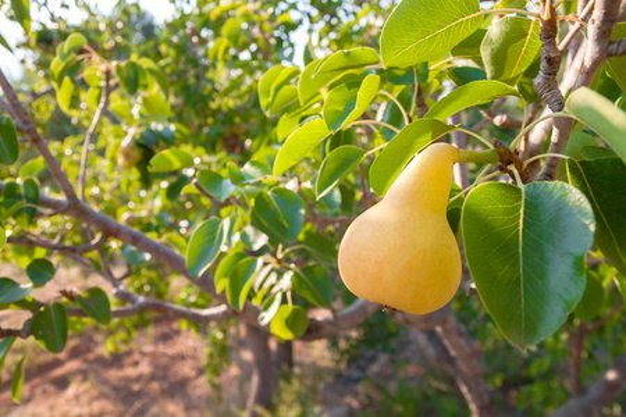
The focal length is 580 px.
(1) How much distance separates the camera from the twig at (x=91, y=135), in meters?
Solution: Somewhere near 0.947 m.
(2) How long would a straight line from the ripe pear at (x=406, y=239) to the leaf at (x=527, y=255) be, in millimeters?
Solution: It's about 69 mm.
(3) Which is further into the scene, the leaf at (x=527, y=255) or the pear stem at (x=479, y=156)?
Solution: That's the pear stem.
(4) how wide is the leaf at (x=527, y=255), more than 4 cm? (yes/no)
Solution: Yes
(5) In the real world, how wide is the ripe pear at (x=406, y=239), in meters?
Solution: Around 0.068 m across.
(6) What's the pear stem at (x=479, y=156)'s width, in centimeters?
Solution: I'd put it at 0.7 cm.
